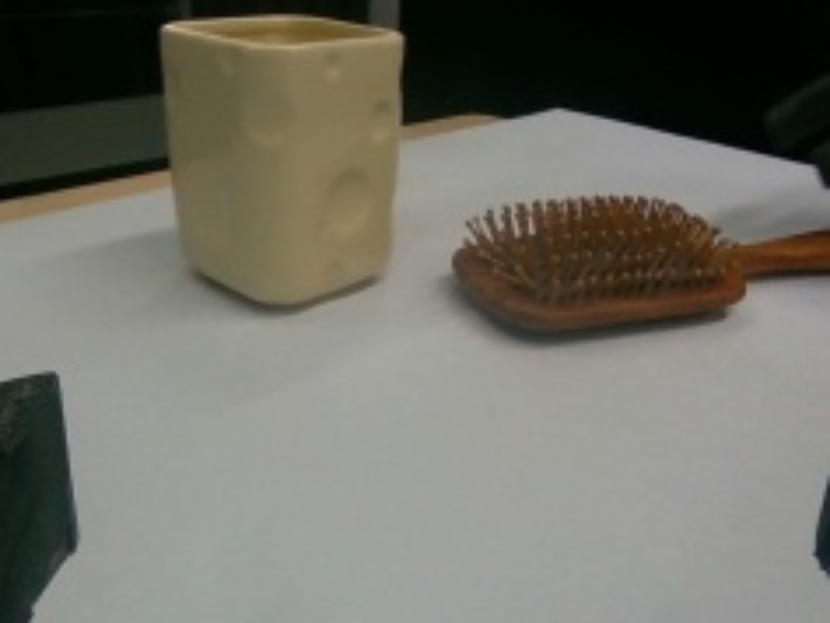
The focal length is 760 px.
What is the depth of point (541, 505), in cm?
23.5
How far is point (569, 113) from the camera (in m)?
0.71
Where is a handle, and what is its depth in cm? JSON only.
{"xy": [824, 250], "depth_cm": 39.0}
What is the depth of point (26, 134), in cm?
166.1
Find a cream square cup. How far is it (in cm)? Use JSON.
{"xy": [278, 78], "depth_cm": 28.3}
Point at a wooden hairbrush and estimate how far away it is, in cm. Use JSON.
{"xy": [579, 264], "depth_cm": 33.3}
